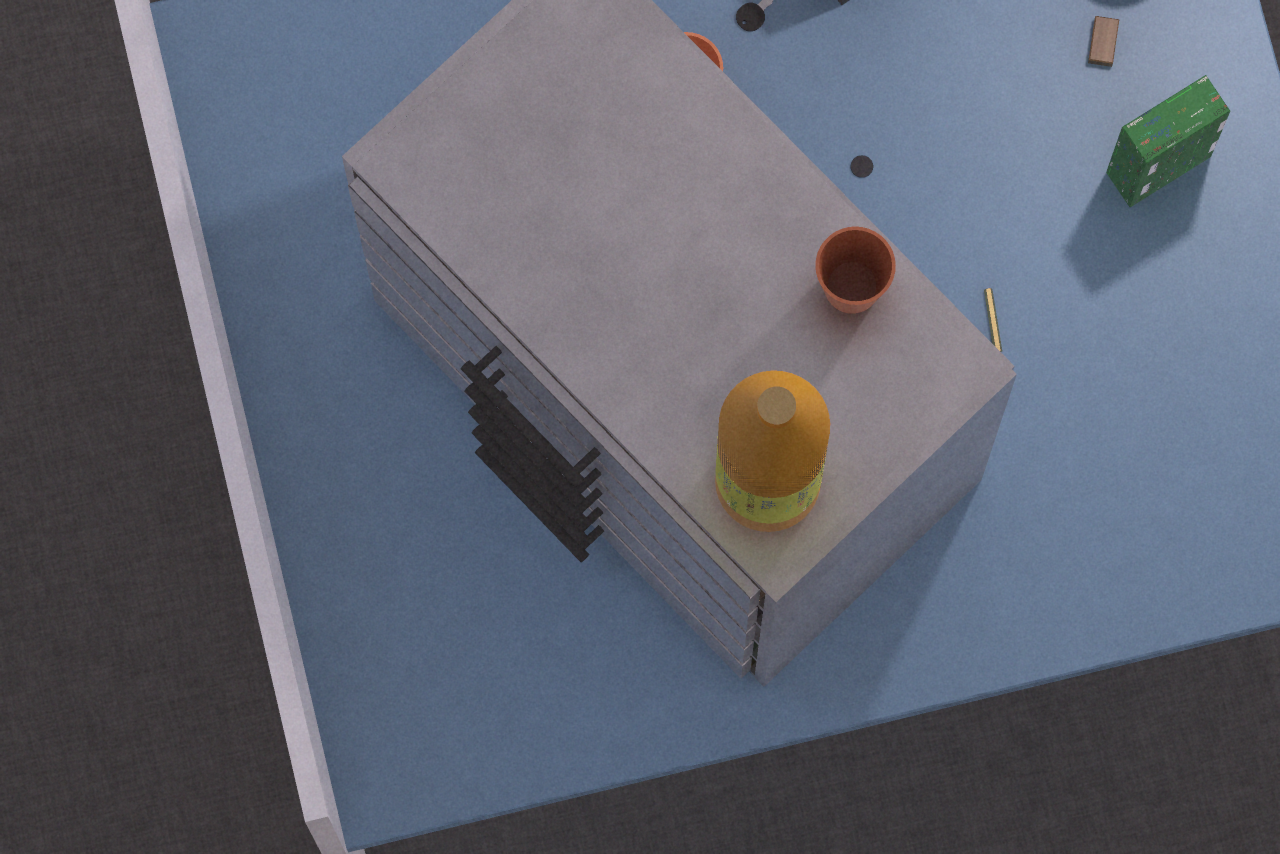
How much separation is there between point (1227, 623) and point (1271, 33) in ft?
3.230

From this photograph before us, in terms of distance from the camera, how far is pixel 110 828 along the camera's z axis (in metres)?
5.472

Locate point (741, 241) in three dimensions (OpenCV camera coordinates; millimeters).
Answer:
(85, -155, 4444)

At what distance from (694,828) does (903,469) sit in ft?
3.748

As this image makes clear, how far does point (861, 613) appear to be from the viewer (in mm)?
4866

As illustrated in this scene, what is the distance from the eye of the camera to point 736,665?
15.727 ft

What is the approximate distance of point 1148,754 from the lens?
17.997 ft

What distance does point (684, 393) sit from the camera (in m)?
4.419

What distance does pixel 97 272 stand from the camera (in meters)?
5.587

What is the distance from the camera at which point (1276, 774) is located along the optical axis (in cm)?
548.1

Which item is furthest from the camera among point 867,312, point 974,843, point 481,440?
point 974,843

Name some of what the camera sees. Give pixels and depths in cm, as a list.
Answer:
- block (1103, 41): 495.8 cm
- box (1167, 141): 477.7 cm

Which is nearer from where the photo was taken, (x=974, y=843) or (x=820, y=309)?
(x=820, y=309)

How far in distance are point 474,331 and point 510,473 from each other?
0.256 m

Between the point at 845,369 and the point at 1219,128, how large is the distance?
1.927 ft

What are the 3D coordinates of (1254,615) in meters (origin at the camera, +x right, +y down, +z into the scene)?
(0.563, 0.173, 4.866)

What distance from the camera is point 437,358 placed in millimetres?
4857

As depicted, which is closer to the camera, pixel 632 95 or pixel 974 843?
pixel 632 95
